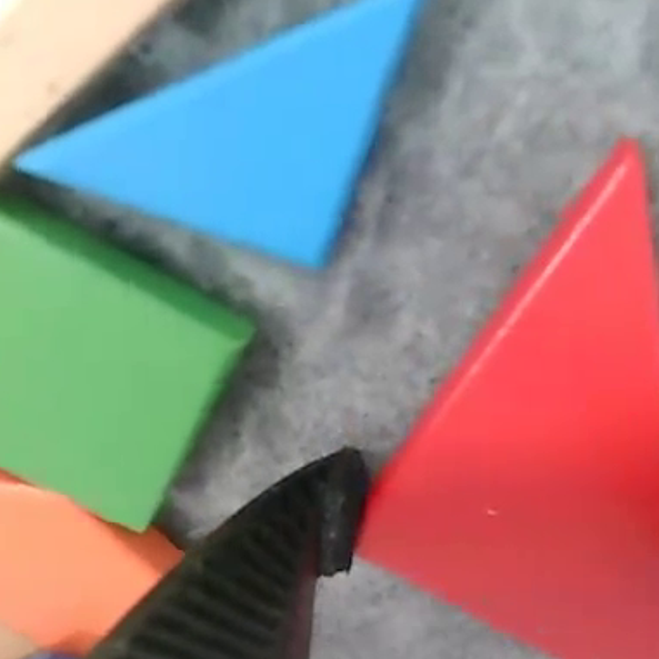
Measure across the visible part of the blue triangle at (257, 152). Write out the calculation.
Physical span ≈ 2.3 cm
Opposite edges: (218, 65), (309, 265)
Span in the image = sqrt((309 - 218)^2 + (265 - 65)^2) = 220 px
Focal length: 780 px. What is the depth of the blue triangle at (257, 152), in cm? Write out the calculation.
Distance from the camera = focal length * physical span / span in the image = 780 * 2.3 / 220 = 8.2 cm
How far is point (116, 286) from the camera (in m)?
0.096
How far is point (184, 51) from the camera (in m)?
0.091
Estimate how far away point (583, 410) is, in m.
0.104
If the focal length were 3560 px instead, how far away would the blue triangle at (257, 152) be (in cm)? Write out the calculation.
Distance from the camera = focal length * physical span / span in the image = 3560 * 2.3 / 220 = 37.2 cm
